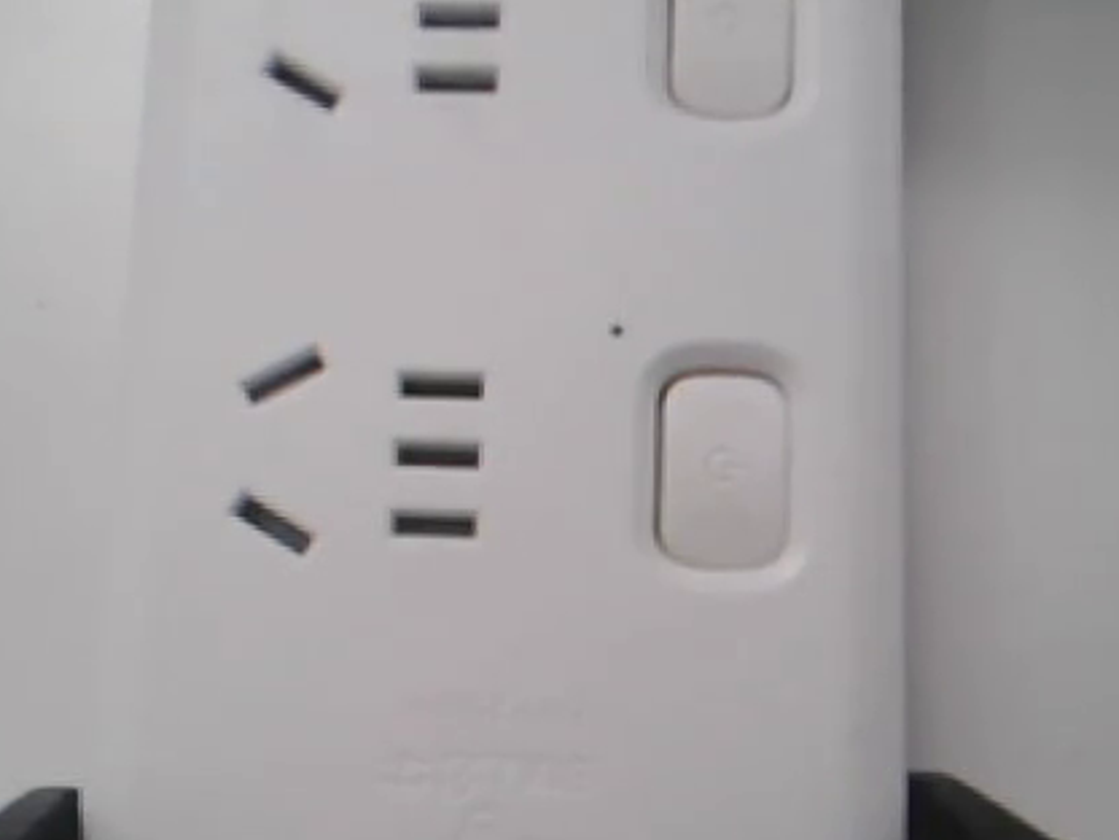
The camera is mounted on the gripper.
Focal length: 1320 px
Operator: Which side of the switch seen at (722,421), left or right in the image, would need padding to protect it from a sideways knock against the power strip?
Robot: left
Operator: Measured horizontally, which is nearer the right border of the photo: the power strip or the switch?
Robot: the switch
